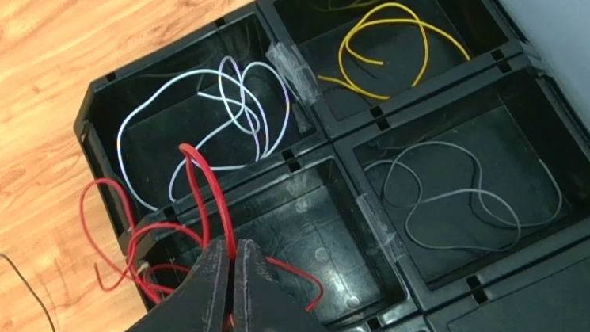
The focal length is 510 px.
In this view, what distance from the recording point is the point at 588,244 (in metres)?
0.33

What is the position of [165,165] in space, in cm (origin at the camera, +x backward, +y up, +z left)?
(-42.5, 0.1, 11.1)

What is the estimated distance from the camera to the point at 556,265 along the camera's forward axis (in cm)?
32.2

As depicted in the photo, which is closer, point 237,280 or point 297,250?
point 237,280

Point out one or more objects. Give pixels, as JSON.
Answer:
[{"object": "red cable", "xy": [191, 158]}, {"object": "black compartment tray", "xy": [444, 72]}]

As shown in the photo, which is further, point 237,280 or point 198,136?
point 198,136

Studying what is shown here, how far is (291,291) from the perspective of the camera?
39.8 cm

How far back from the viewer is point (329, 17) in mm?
426

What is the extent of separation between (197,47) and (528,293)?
30.5 cm

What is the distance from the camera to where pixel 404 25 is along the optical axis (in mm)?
450

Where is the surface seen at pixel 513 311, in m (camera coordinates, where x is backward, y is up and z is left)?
(-0.390, -0.108, -0.159)

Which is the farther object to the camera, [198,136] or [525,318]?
[198,136]

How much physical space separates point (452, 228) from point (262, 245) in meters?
0.15

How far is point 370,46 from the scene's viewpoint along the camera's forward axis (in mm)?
446

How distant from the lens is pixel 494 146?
0.42 meters

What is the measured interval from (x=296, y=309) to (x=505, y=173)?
366 millimetres

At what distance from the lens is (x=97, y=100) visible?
374 millimetres

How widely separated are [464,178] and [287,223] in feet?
0.47
